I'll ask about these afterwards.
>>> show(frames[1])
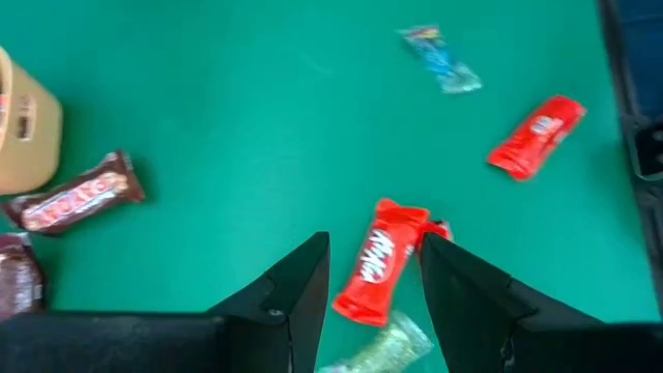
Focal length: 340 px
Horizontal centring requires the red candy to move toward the left.
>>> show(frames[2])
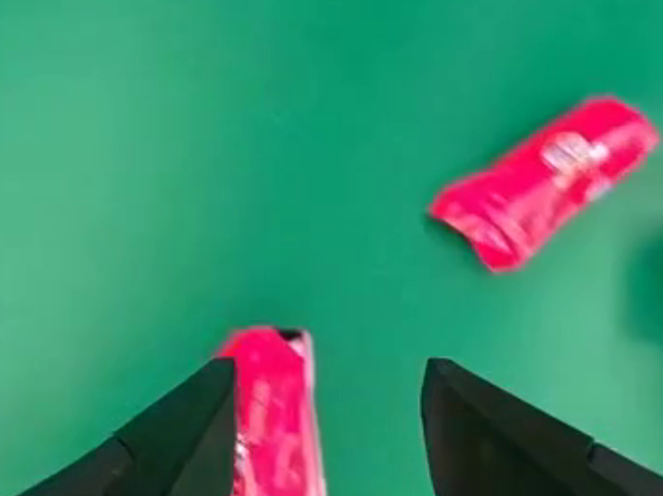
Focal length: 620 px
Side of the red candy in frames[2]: right.
